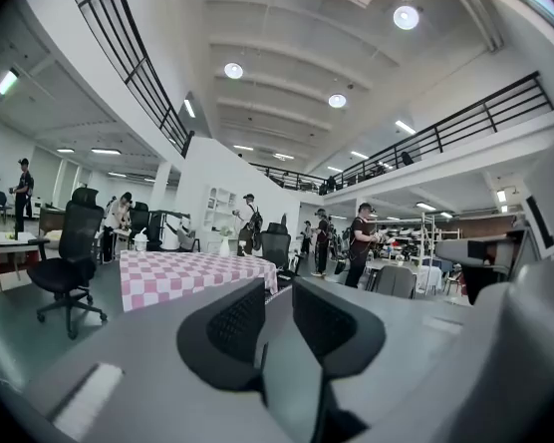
Say which is more distant from the camera: the spot at pixel column 314, row 132 or the spot at pixel column 180, row 137.
=> The spot at pixel column 314, row 132.
From the camera, how far is the spot at pixel column 201, row 182, in centimetres? Round it.
=> 406 cm.
From the camera, how far is the spot at pixel column 412, row 148, in centimetres? Round it.
=> 319 cm.
Distance of the spot at pixel column 234, row 255 from the lens, in centimetres? Round it.
=> 152 cm.
Which object, the spot at pixel column 259, row 134 or the spot at pixel column 288, row 167, has more distance to the camera?
=> The spot at pixel column 288, row 167.
Taking depth into account, what's the distance between the spot at pixel column 259, row 134 and the spot at pixel column 234, row 255, in centimetres? Round it.
=> 755 cm.
how far apart the spot at pixel column 180, row 137 and the spot at pixel column 288, row 167
I need it in centimetres. Round it.
=> 683 cm.
